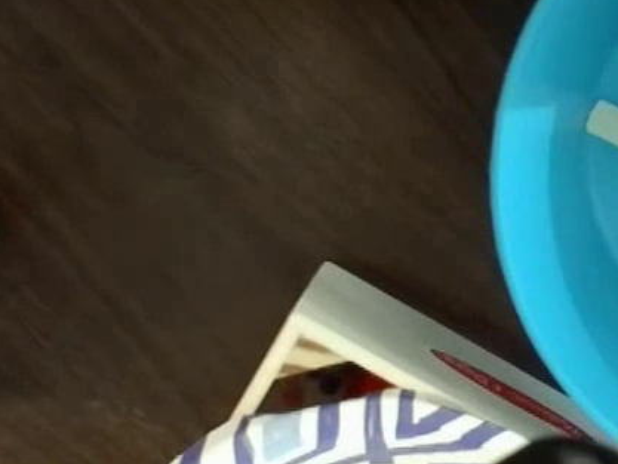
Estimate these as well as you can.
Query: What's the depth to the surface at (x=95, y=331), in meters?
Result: 0.356 m
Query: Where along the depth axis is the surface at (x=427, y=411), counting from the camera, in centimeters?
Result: 27.1 cm
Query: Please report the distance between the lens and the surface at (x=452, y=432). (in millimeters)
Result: 271 mm
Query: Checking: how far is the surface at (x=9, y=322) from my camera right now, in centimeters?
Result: 35.9 cm
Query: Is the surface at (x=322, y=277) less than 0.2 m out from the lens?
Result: No
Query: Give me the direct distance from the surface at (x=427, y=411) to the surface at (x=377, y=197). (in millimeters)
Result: 85 mm
